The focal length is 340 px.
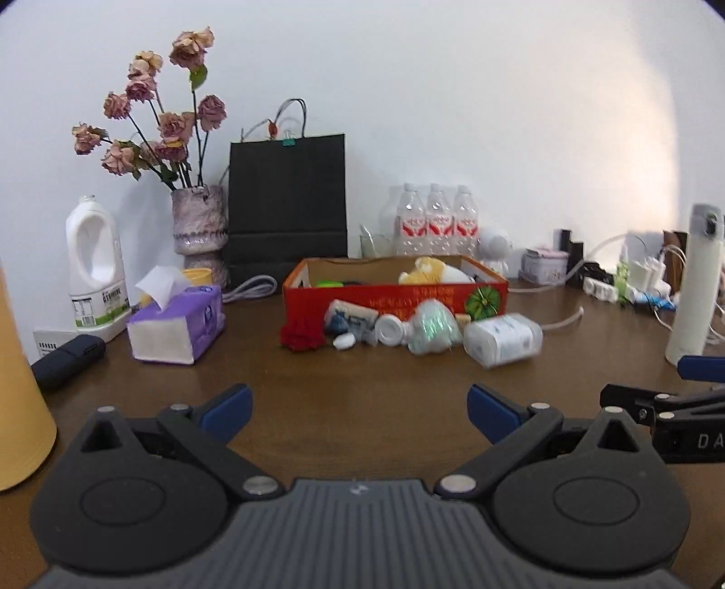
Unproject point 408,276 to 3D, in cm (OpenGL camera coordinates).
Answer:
(8.4, 4.7, -58.4)

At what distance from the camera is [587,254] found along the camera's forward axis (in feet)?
2.696

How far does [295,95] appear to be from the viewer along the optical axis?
2.266 feet

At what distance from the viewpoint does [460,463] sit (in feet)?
0.791

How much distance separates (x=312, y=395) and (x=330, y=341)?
12.8 centimetres

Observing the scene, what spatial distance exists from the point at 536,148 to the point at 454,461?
0.819m

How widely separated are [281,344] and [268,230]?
31.4 centimetres

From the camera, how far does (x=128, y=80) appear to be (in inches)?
24.92

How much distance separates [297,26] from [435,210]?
597mm

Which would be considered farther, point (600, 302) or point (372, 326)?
point (600, 302)

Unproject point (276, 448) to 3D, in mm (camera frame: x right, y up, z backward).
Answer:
(-71, -123, -262)

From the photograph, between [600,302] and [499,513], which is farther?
[600,302]

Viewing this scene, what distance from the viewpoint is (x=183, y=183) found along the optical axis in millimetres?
634

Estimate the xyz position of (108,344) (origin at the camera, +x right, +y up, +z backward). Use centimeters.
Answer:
(-41.6, -6.7, -44.3)

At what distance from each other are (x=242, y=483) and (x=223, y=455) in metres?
0.013

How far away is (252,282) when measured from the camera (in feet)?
2.154

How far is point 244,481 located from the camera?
6.1 cm

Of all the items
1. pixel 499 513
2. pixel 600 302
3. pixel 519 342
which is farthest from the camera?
pixel 600 302

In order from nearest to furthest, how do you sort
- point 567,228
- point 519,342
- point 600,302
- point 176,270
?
1. point 519,342
2. point 176,270
3. point 600,302
4. point 567,228

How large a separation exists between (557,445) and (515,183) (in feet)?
2.754

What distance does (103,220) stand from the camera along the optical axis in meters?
0.434

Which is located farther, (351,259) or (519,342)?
(351,259)

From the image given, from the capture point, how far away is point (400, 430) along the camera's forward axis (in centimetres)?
28.7
